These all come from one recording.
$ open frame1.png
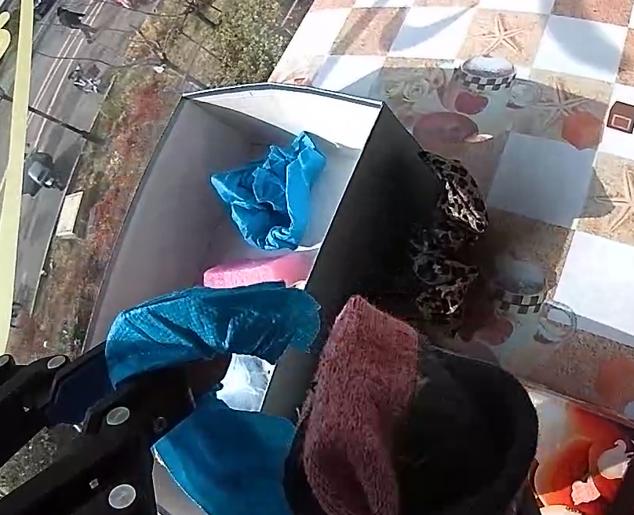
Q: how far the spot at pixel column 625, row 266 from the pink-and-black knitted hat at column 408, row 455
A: 237 millimeters
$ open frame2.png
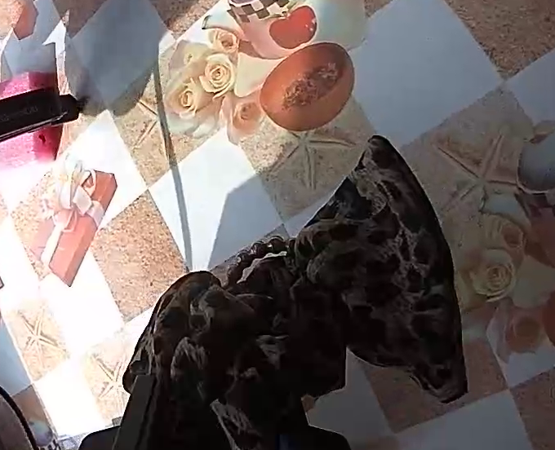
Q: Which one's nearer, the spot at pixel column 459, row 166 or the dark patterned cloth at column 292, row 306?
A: the dark patterned cloth at column 292, row 306
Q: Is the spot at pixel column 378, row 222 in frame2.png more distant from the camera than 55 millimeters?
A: yes
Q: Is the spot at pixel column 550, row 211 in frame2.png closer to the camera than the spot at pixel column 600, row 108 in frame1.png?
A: yes
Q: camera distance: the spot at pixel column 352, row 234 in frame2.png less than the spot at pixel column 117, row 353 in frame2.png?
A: yes
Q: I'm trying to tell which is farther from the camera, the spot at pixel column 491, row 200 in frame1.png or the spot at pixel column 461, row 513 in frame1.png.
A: the spot at pixel column 491, row 200 in frame1.png
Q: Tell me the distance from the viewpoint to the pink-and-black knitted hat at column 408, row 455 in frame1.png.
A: 89 millimeters
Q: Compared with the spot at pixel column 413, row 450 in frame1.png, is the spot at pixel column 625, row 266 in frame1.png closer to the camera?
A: no
